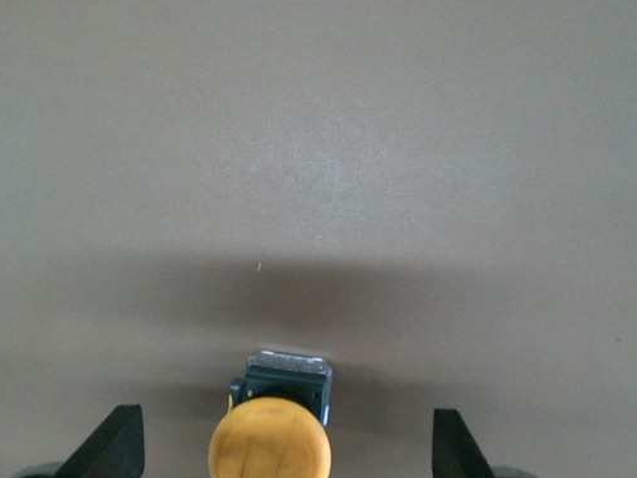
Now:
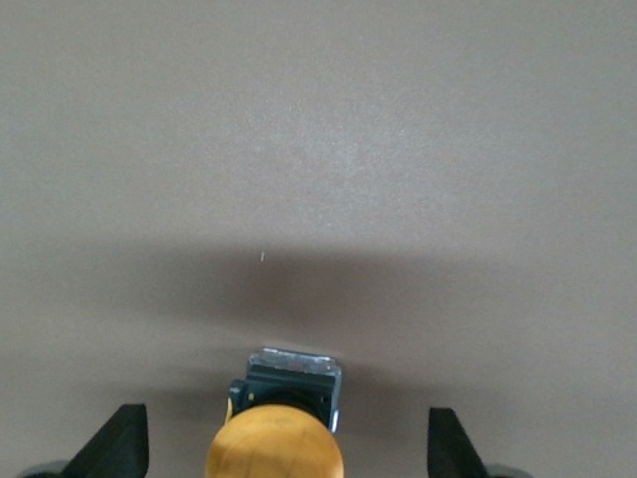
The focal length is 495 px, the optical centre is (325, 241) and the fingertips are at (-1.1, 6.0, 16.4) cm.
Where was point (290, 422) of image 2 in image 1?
[283, 412]
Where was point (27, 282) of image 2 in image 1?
[44, 293]
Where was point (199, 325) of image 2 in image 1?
[201, 331]
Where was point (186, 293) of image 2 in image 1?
[189, 302]
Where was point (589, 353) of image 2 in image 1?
[563, 352]
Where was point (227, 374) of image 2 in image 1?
[228, 374]
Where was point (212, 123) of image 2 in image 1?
[211, 145]
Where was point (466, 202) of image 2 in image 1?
[445, 214]
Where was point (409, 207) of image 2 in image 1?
[392, 219]
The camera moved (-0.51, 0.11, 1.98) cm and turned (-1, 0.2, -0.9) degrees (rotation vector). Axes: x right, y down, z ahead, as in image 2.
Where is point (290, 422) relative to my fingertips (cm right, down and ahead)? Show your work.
Match in image 1: (283, 412)
Lens distortion: small
Corrected for the turn = (283, 412) rotated by (1, -0.2, 0.9) degrees = (279, 402)
Parallax in y = 402 - 422 = -20 px
Pixels from centre = 402 - 241 = 161 px
Depth = (focal length × move down - pixels from centre × move ahead) / parallax = (495 × 0.11 - 161 × 1.98) / (-20) = (54.45 - 318.78) / (-20) = -264.33 / (-20) = 13.2 cm
Right of the camera = (x - centre x) × depth / focal length = (290 - 325) × 13.2 / 495 = -0.9 cm
Down from the camera = (y - centre y) × depth / focal length = (422 - 241) × 13.2 / 495 = 4.8 cm
Offset = (right, down, depth) - fingertips = (-0.9, 4.8, 13.2) - (-1.1, 6.0, 16.4) = (0.2, -1.2, -3.2) cm
Would the fingertips close on that exact spot? maybe
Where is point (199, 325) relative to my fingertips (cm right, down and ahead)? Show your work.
Match in image 1: (201, 331)
Lens distortion: small
Corrected for the turn = (201, 331) rotated by (1, -0.2, 0.9) degrees = (198, 320)
Parallax in y = 320 - 325 = -5 px, too small to triangulate
Depth ≈ 21.0 cm
Right of the camera = (x - centre x) × depth / focal length = (199 - 325) × 21.0 / 495 = -5.3 cm
Down from the camera = (y - centre y) × depth / focal length = (325 - 241) × 21.0 / 495 = 3.6 cm
Offset = (right, down, depth) - fingertips = (-5.3, 3.6, 21.0) - (-1.1, 6.0, 16.4) = (-4.2, -2.4, 4.6) cm
Would the fingertips close on that exact spot? no
